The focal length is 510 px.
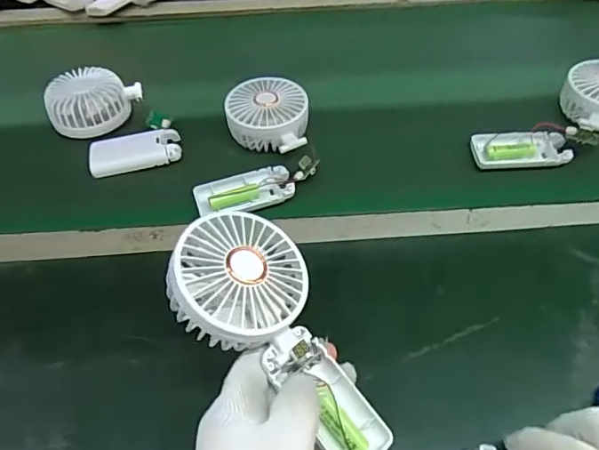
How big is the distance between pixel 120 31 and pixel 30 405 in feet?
1.726

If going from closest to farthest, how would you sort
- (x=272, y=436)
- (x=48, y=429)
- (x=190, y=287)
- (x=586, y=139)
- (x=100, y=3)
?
(x=272, y=436), (x=190, y=287), (x=48, y=429), (x=586, y=139), (x=100, y=3)

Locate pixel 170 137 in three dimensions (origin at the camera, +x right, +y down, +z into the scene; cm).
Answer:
(-13.9, -9.4, 54.8)

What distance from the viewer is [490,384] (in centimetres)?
37.4

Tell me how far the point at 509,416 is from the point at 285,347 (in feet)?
0.556

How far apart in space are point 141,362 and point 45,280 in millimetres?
124

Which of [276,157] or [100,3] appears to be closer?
[276,157]

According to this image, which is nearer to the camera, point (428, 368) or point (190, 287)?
point (190, 287)

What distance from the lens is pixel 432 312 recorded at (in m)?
0.412

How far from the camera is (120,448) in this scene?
35.8 centimetres

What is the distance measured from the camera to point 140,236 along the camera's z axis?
1.548ft

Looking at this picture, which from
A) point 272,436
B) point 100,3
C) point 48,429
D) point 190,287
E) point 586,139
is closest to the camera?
point 272,436

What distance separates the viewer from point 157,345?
1.332 feet

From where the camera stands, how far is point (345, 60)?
2.317ft

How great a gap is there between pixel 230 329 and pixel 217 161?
26.8cm

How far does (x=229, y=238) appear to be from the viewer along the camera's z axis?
331mm

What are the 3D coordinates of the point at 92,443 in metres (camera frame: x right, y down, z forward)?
(-0.146, 0.154, 0.360)

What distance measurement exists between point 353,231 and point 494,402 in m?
0.186

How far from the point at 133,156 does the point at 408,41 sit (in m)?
0.410

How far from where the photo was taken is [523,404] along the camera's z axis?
361 mm

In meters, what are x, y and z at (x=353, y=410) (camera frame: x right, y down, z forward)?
(0.034, 0.119, 0.327)

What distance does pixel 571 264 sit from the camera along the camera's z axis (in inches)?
16.99
